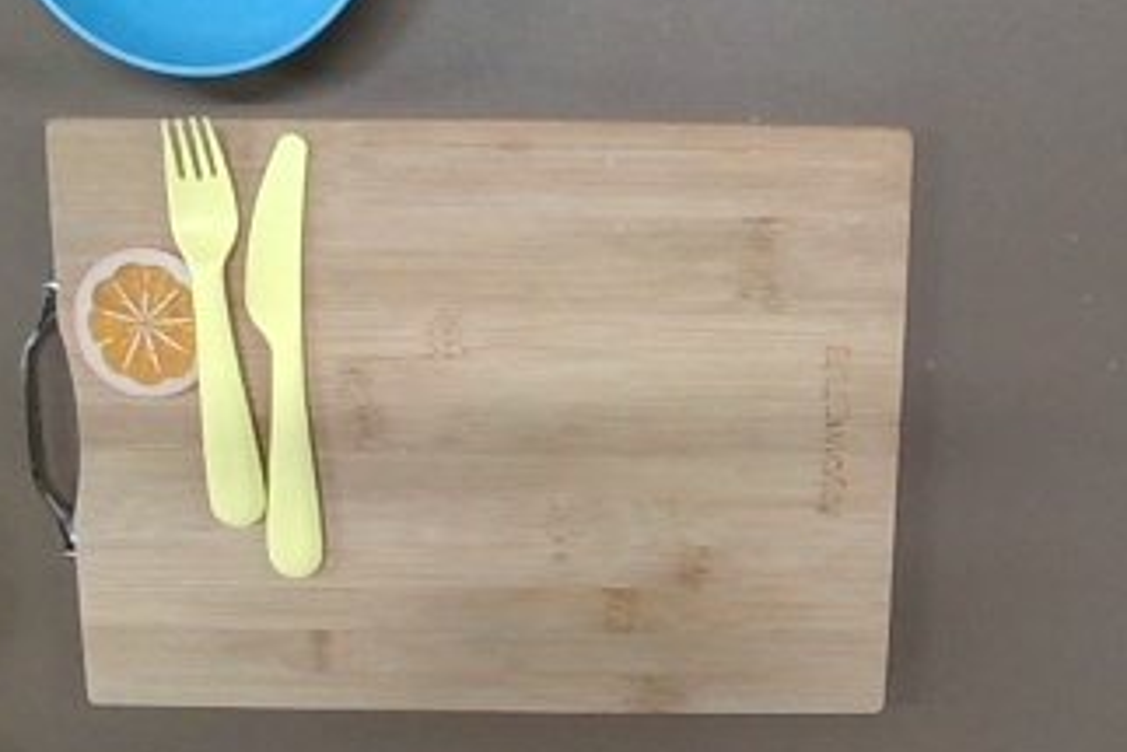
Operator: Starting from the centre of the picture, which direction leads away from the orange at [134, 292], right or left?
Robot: right
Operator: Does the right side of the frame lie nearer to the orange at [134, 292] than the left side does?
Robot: no
